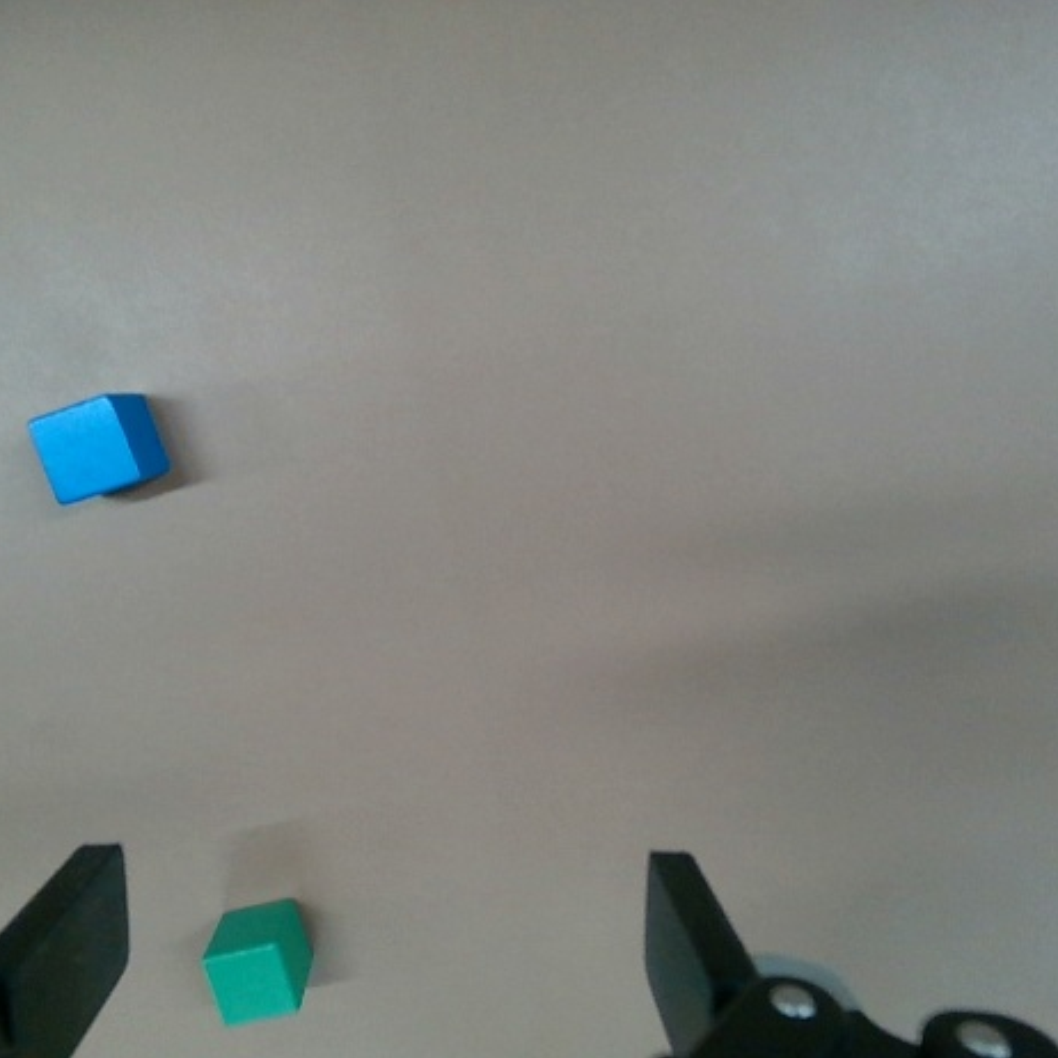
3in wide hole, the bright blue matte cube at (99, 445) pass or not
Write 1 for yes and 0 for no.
1

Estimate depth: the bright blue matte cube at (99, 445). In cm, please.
Its depth is about 47.3cm.

